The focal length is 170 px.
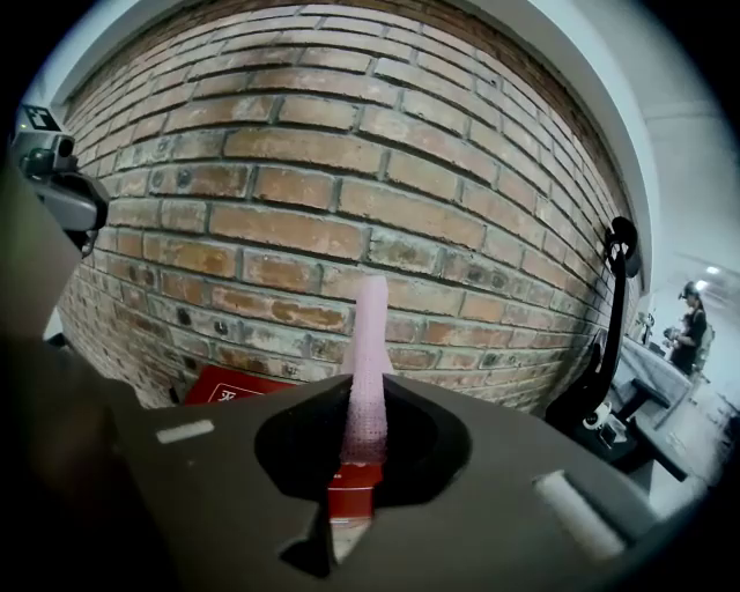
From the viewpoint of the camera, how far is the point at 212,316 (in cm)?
23.7

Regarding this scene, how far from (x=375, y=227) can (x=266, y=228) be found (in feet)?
0.500

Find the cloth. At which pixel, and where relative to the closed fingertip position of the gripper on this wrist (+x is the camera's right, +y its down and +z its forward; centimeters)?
[370,348], offset (0.7, -2.1, -1.4)

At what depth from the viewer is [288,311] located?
25.3cm

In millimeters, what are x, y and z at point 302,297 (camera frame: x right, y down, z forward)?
(-101, 11, 250)

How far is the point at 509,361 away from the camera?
36.8 cm

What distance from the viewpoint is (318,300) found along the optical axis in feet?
0.835

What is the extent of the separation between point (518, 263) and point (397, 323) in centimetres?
27.5

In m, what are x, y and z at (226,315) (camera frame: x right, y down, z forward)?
(-0.240, 0.041, 0.240)

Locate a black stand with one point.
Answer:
(616,318)

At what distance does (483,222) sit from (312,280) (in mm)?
292

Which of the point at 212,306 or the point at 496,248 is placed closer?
the point at 212,306

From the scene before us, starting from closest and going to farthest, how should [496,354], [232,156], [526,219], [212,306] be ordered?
[232,156] → [212,306] → [526,219] → [496,354]

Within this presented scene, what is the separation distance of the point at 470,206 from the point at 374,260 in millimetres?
180

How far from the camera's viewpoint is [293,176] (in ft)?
0.655

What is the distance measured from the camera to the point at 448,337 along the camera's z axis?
30.7 cm

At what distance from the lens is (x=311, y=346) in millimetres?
276

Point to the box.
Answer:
(231, 387)

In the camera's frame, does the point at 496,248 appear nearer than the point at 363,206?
No

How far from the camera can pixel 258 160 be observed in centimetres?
18.4
